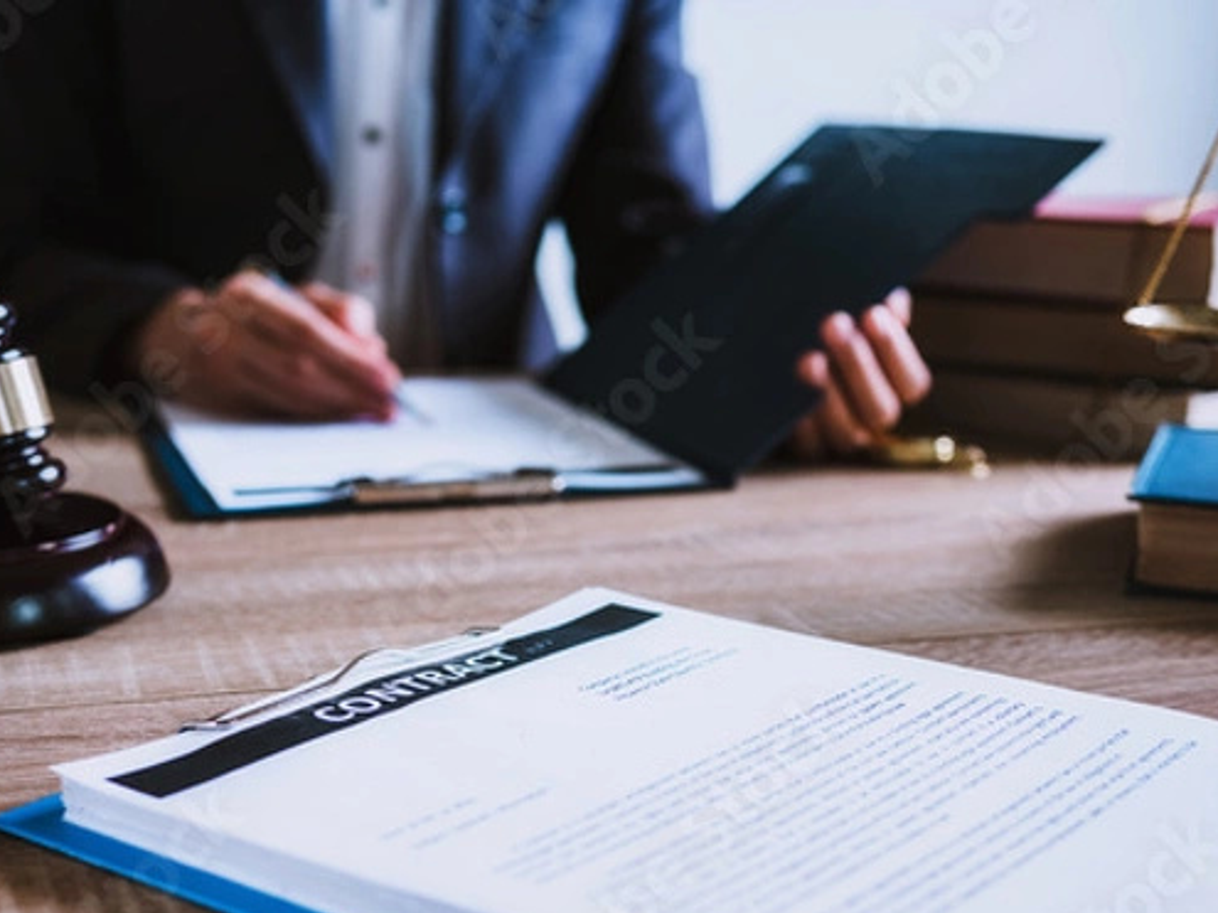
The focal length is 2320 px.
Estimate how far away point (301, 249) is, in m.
1.379
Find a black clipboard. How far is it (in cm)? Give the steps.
Pixel: (751, 303)
Opposite edges: (198, 518), (1098, 141)
Apparent size = sqrt((1098 - 198)^2 + (518 - 141)^2) = 976 px
Physical size ≈ 44.7 cm
Distance from the camera = focal length * physical size / apparent size = 2320 * 44.7 / 976 = 106.3 cm
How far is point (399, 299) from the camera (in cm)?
145.6
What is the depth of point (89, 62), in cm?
134.8
